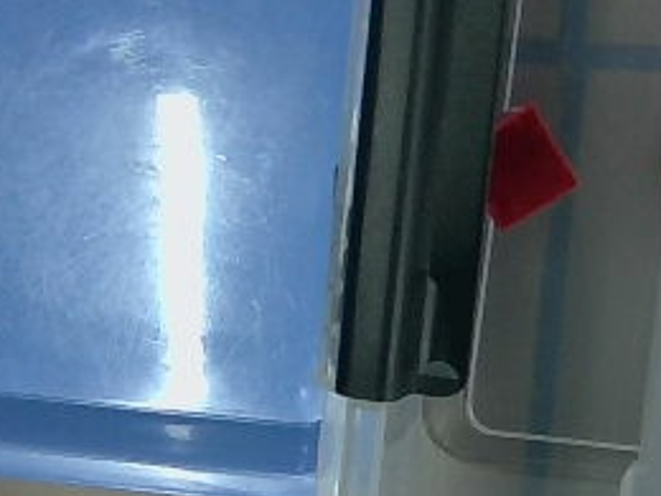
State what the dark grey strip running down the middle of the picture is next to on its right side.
The dark grey strip is next to a small red block.
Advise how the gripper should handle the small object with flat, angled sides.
Grip it gently across two opposite sides and lift it straight up, clear of the container's edge.
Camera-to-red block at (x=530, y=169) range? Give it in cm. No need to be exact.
Around 39 centimetres.
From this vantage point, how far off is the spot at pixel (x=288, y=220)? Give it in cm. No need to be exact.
Around 46 centimetres.
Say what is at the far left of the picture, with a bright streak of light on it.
It is a shiny blue plastic surface that looks like a lid or the side of a bin.
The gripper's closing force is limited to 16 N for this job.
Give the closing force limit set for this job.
16 N
